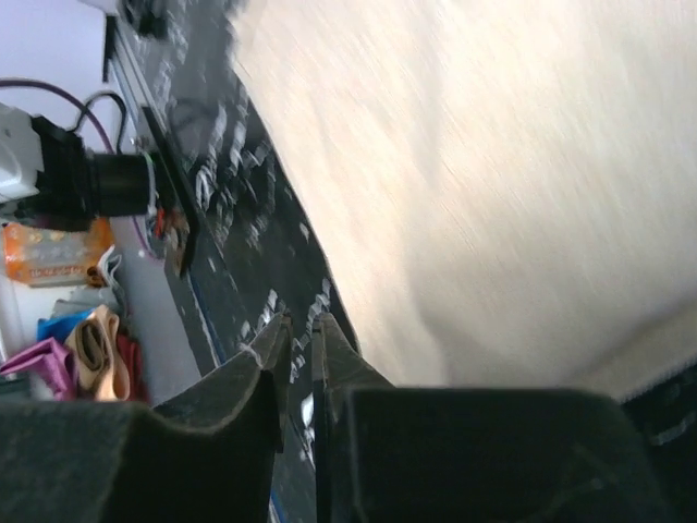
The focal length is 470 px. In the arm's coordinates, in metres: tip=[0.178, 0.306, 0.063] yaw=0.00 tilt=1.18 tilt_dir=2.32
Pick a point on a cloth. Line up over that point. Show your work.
Cloth: pixel (533, 157)
Spot straight below the gripper: (416, 304)
Gap right in the picture ~ 0.049 m
Gap up in the picture ~ 0.049 m
Picture right, in the arm's axes = (cos(yaw), sin(yaw)) = (cos(0.00), sin(0.00)) = (1.000, 0.000)
Picture up, in the arm's axes = (-sin(yaw), cos(yaw)) = (0.000, 1.000)
Move = gap right * picture right + gap up * picture up = 0.049 * (1.000, 0.000) + 0.049 * (0.000, 1.000) = (0.049, 0.049) m
Target = tip + move = (0.178, 0.306) + (0.049, 0.049) = (0.227, 0.355) m
Length of the move = sqrt(0.049**2 + 0.049**2) = 0.069 m
Lined up already (within 0.02 m)? 0.069 >= 0.02, so no
